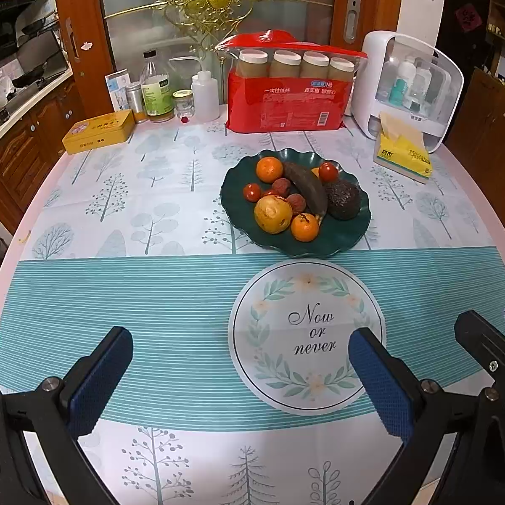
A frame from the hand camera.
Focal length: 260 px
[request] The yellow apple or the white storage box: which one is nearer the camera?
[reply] The yellow apple.
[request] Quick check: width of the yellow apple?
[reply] 5.5 centimeters.
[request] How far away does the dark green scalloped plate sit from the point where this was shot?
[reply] 34.7 centimeters.
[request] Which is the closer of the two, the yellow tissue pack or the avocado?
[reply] The avocado.
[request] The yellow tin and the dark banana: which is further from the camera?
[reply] The yellow tin.
